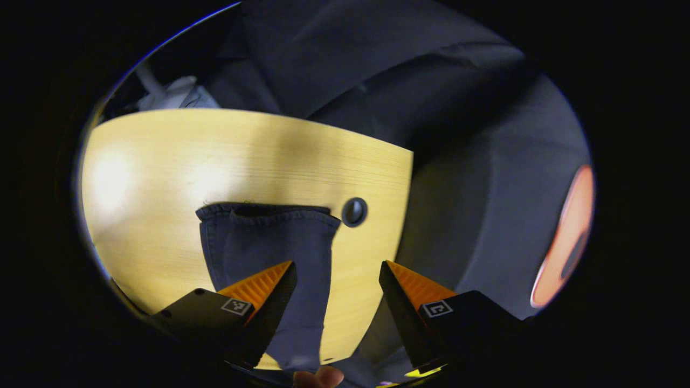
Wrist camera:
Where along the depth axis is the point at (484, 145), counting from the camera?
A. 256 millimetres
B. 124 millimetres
A
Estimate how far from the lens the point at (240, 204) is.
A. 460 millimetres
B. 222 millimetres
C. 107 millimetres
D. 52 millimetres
B
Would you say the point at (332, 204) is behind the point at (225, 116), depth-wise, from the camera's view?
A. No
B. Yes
B
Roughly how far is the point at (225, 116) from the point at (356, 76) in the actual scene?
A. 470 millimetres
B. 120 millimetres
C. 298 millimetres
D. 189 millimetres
A
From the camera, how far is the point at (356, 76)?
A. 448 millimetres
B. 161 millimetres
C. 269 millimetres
A
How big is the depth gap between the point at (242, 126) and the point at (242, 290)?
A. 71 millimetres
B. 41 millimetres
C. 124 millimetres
C
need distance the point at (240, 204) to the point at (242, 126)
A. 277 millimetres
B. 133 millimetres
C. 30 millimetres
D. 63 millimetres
B
